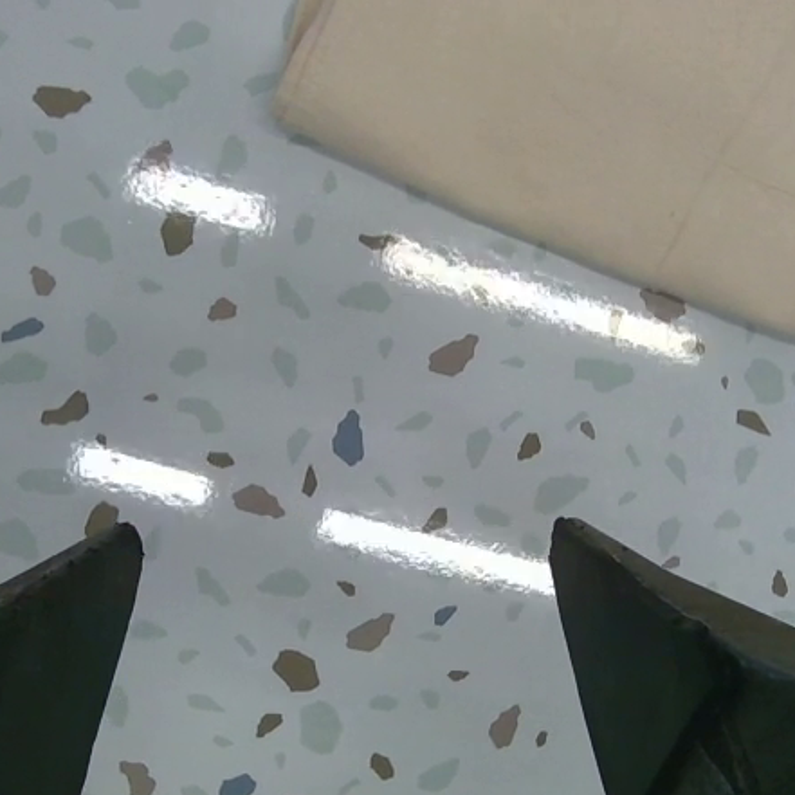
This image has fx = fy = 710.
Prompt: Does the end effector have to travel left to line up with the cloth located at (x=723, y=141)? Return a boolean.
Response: false

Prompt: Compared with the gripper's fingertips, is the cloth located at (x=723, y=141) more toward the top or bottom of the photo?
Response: The cloth located at (x=723, y=141) is closer to the top edge than the gripper's fingertips.

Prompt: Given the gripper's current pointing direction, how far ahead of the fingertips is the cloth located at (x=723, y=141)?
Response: Estimated 17 cm.

